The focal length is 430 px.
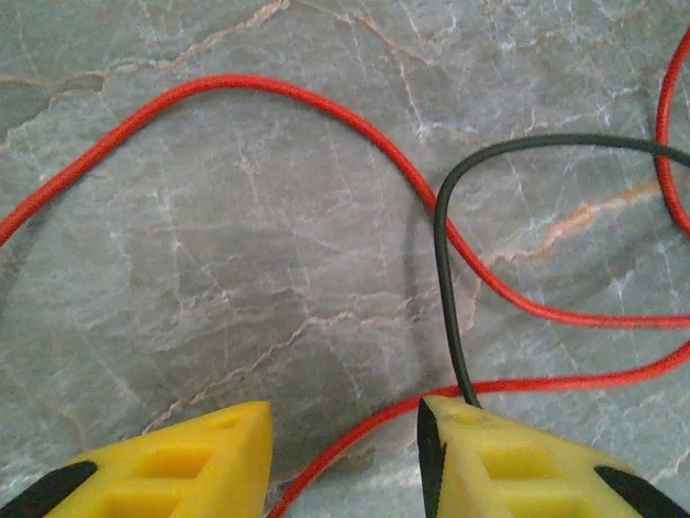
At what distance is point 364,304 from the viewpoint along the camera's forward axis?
0.12 m

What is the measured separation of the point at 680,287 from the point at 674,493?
0.211 ft

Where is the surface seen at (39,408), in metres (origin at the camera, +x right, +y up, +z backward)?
(-0.070, -0.034, -0.097)

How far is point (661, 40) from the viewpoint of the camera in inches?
5.68

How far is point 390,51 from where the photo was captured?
4.79 inches

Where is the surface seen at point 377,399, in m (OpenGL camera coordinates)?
(0.009, -0.038, -0.116)

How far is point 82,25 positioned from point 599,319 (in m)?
0.16

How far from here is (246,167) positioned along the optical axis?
11.1 centimetres

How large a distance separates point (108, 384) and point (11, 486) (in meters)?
0.03

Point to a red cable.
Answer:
(266, 86)

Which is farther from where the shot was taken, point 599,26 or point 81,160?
point 599,26

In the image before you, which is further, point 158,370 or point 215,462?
point 158,370

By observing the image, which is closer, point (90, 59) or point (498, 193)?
point (90, 59)

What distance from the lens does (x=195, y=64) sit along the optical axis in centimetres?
10.9

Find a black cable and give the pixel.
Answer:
(446, 293)

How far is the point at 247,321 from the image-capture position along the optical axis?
0.11m

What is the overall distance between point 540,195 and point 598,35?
0.06m

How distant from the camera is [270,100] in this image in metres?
0.11

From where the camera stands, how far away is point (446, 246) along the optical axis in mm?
116
